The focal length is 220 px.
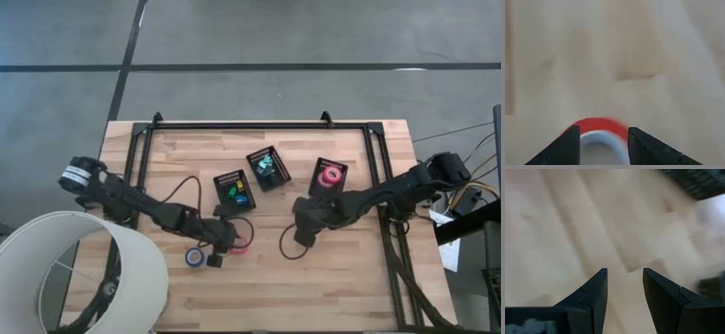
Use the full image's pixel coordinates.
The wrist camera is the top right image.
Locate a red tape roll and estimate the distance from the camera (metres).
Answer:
(599,160), 0.163 metres

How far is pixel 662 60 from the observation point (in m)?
0.214

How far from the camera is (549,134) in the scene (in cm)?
16.9

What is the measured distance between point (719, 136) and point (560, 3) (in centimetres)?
20.4

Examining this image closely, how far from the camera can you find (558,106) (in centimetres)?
18.2

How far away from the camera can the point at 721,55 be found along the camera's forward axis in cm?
22.2

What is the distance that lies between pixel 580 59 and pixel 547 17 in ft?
0.222

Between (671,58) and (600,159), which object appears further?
(671,58)

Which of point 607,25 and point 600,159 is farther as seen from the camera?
point 607,25

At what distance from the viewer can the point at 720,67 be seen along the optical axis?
0.215m

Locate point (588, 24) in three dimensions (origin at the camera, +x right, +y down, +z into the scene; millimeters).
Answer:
(-28, -61, 231)

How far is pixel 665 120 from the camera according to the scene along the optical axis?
185mm

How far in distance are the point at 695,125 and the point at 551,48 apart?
0.147 meters

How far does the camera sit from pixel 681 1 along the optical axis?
256 mm

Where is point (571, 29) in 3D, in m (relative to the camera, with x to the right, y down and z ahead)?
(-0.046, -0.055, 0.226)

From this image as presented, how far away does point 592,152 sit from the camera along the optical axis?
16.6 centimetres

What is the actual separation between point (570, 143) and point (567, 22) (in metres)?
0.176
